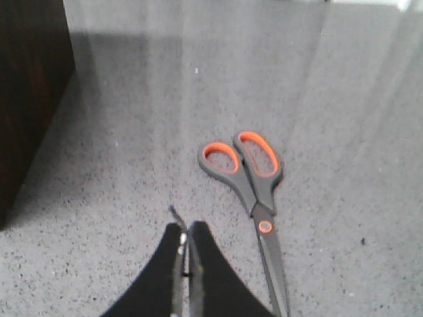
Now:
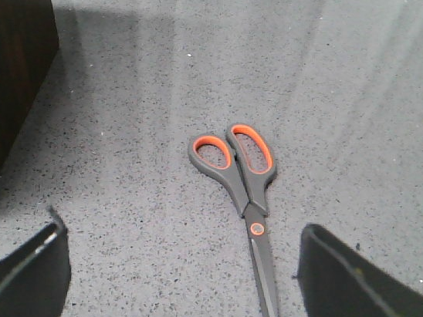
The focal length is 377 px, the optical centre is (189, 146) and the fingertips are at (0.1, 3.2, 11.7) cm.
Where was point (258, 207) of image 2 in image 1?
[266, 207]
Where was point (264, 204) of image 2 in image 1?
[271, 204]
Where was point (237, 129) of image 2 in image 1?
[244, 136]
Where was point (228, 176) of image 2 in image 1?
[236, 179]
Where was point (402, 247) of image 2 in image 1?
[406, 241]
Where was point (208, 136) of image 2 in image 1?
[216, 143]
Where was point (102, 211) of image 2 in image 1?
[118, 214]
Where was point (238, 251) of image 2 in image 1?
[247, 248]
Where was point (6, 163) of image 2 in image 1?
[29, 172]
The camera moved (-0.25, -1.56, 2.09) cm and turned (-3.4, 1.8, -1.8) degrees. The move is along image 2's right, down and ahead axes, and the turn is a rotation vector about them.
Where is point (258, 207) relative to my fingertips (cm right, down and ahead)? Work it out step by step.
Match in image 1: (266, 207)
Lens distortion: small
With the camera's turn undone = (266, 207) rotated by (3.4, -1.8, 1.8) degrees = (252, 186)
Disparity in y = 186 - 207 = -21 px
Pixels from centre = 186 - 146 = 40 px
Depth = (focal length * move down - pixels from centre * move ahead) / disparity = (377 * (-1.56) - 40 * 2.09) / (-21) = (-588.12 - 83.6) / (-21) = -671.72 / (-21) = 32.0 cm
Right of the camera = (x - centre x) * depth / focal length = (258 - 189) * 32.0 / 377 = 5.9 cm
Down from the camera = (y - centre y) * depth / focal length = (207 - 146) * 32.0 / 377 = 5.2 cm
From the fingertips = (right, down, depth) - fingertips = (5.9, 5.2, 32.0) - (0.1, 3.2, 11.7) = (5.8, 2.0, 20.3) cm
If I closed now, would that point be between the fingertips? no
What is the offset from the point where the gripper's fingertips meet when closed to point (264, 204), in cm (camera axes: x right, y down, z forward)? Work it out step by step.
Match in image 1: (271, 204)
Lens distortion: small
With the camera's turn undone = (271, 204) rotated by (3.4, -1.8, 1.8) degrees = (257, 183)
Disparity in y = 183 - 204 = -21 px
Pixels from centre = 183 - 146 = 37 px
Depth = (focal length * move down - pixels from centre * move ahead) / disparity = (377 * (-1.56) - 37 * 2.09) / (-21) = (-588.12 - 77.33) / (-21) = -665.45 / (-21) = 31.7 cm
Right of the camera = (x - centre x) * depth / focal length = (264 - 189) * 31.7 / 377 = 6.3 cm
Down from the camera = (y - centre y) * depth / focal length = (204 - 146) * 31.7 / 377 = 4.9 cm
From the fingertips = (right, down, depth) - fingertips = (6.3, 4.9, 31.7) - (0.1, 3.2, 11.7) = (6.2, 1.7, 20.0) cm
If I closed now, would that point be between the fingertips? no
